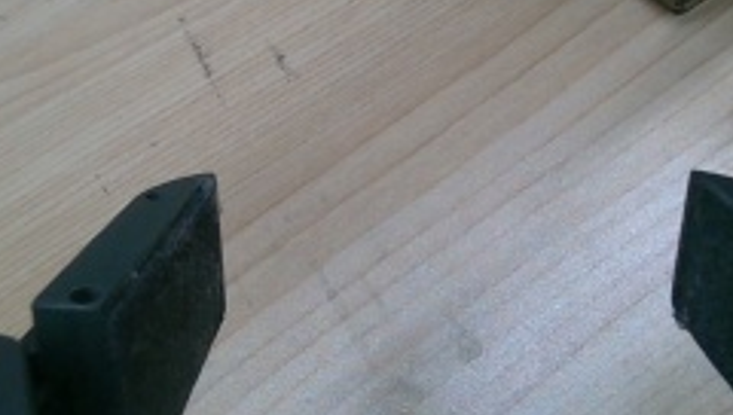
* **less depth (the point at (432,193) vs the point at (71,324)):** the point at (71,324)
* **line length the point at (432,193) to the point at (71,324):** 10.9 centimetres
* **estimated depth of the point at (245,126):** 18.7 centimetres
* **the point at (532,273) range from camera:** 15.1 centimetres
